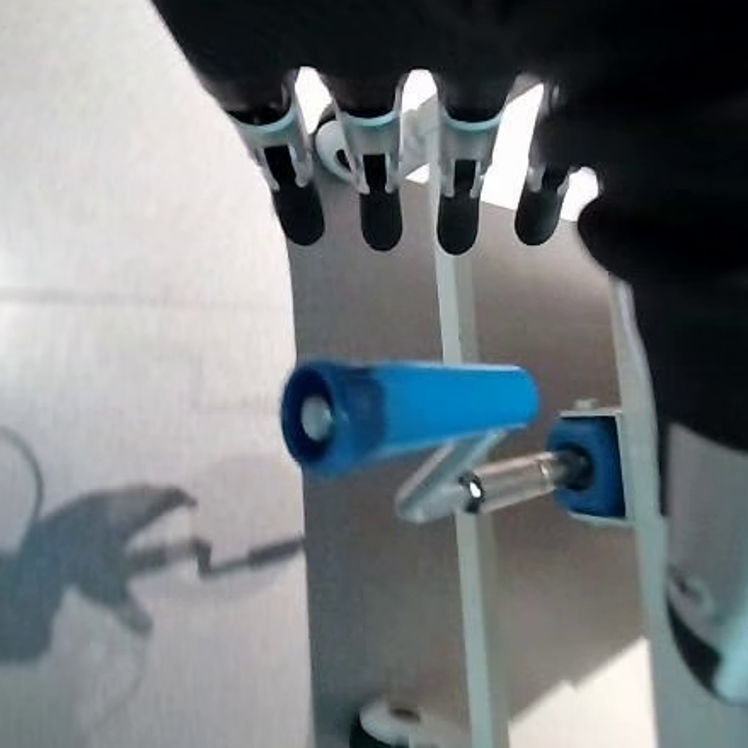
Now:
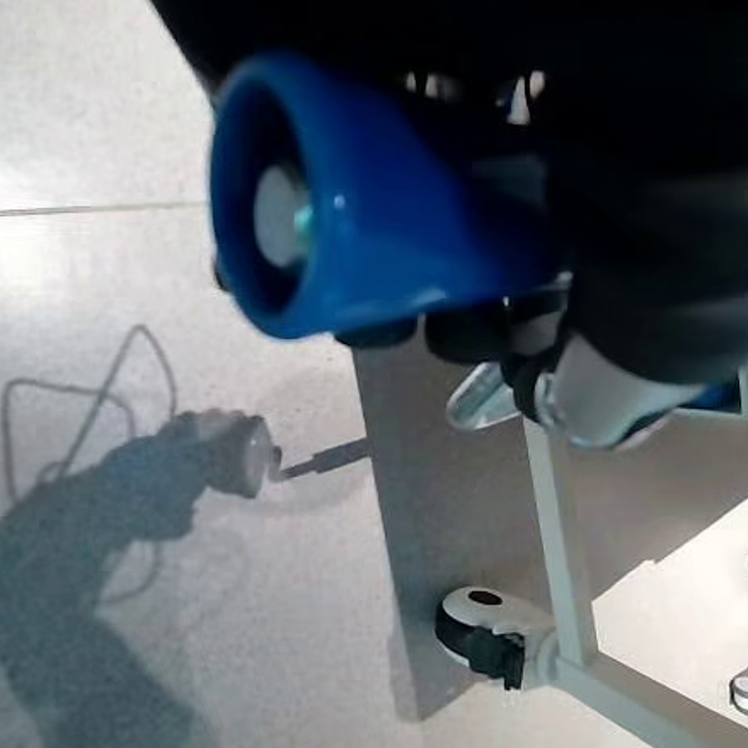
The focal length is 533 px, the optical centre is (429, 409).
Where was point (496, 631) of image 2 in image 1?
out of view
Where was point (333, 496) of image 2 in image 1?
[262, 595]
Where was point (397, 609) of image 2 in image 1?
[311, 720]
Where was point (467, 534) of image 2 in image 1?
[385, 643]
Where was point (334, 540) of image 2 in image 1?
[257, 640]
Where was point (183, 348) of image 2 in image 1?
[142, 439]
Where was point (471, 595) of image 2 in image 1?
[390, 710]
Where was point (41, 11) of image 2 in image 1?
[76, 162]
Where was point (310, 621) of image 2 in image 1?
[222, 727]
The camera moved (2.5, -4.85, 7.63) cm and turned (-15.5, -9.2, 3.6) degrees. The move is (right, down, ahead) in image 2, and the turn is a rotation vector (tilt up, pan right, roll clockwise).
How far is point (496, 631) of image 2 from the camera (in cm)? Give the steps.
Same point in image 1: out of view, so can't triangulate
Depth by eye ≈ 59.5 cm
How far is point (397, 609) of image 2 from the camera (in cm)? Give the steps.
Same point in image 1: (311, 720)
Lens distortion: small
With the camera's turn undone = (311, 720) rotated by (15.5, 9.2, -3.6) degrees = (420, 549)
Parallax in y = 549 − 609 = -60 px
Pixels from centre = 549 − 409 = 140 px
Depth = (focal length × move down − pixels from centre × move ahead) / parallax = (533 × (-4.85) − 140 × 7.63) / (-60) = (-2585.05 − 1068.2) / (-60) = -3653.25 / (-60) = 60.9 cm
